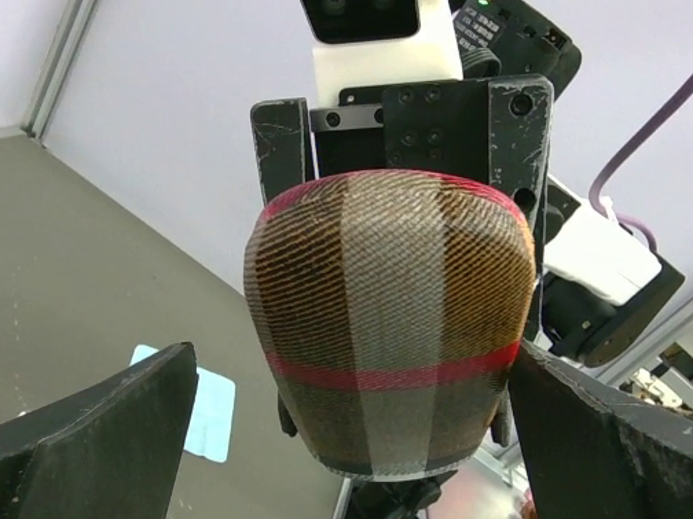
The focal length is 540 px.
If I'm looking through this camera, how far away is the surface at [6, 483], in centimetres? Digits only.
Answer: 6.7
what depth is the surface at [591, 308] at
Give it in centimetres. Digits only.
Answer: 51.0
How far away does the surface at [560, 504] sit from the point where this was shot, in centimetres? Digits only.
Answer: 10.8
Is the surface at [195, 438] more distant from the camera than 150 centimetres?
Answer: No
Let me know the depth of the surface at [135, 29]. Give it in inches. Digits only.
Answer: 33.4
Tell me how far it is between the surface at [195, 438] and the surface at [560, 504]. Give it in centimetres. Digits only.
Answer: 58.3
